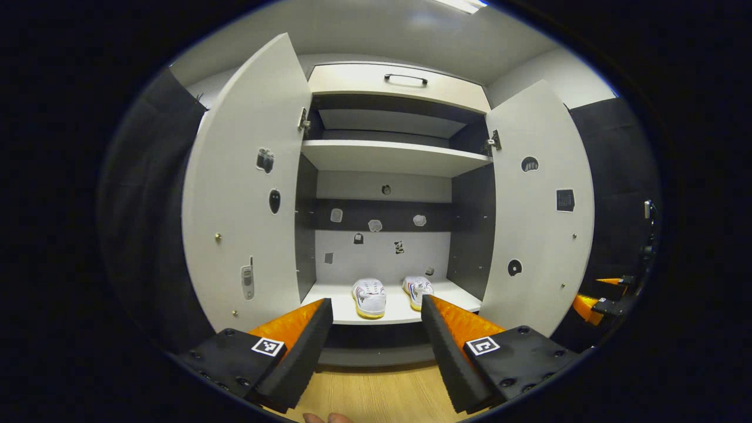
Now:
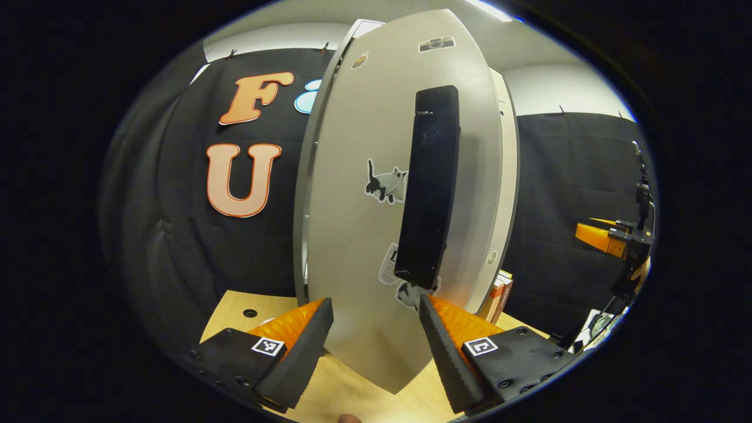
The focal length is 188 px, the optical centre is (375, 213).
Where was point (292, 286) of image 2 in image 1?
hidden
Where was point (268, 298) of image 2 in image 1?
hidden
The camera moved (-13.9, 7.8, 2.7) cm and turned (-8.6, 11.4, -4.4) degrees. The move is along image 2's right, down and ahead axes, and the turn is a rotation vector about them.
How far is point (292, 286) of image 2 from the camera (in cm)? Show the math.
Match in image 1: hidden, so can't triangulate
Depth ≈ 65.7 cm
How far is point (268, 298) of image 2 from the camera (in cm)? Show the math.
Match in image 1: hidden, so can't triangulate
Depth ≈ 58.6 cm
